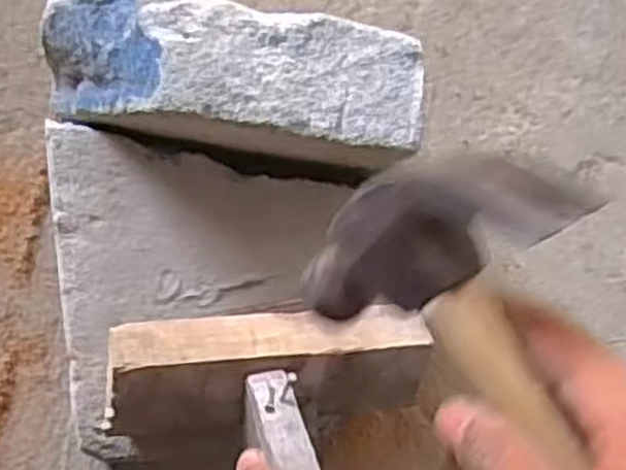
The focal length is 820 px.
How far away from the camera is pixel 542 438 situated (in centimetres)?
28.2

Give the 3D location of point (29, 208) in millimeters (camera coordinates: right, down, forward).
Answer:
(-176, -16, 495)

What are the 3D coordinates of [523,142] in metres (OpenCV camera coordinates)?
(0.144, -0.064, 0.585)

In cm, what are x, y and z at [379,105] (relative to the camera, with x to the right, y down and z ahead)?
(3.3, -6.6, 42.2)

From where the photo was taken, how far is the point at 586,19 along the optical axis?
59.5 cm

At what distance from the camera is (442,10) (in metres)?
0.566

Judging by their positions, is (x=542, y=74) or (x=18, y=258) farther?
(x=542, y=74)

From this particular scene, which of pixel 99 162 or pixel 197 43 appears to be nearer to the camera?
pixel 197 43

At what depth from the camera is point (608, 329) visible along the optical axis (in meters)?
0.598

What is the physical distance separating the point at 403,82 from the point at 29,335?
0.887 ft

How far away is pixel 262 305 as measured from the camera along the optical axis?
1.493ft

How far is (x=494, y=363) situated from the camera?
0.955 ft

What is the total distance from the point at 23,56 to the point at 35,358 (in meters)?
0.188

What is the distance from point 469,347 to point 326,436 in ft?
0.903

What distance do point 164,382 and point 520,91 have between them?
33.2 cm

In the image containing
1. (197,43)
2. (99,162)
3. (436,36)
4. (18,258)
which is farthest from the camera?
(436,36)

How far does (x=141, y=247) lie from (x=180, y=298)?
3.6 centimetres

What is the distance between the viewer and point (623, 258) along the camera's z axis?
0.602 meters

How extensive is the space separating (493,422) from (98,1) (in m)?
0.282

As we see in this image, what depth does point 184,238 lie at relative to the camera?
45.4cm

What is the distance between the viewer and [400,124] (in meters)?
0.424

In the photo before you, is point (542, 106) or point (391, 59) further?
point (542, 106)

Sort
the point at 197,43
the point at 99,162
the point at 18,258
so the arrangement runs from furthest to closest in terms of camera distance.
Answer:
the point at 18,258 → the point at 99,162 → the point at 197,43
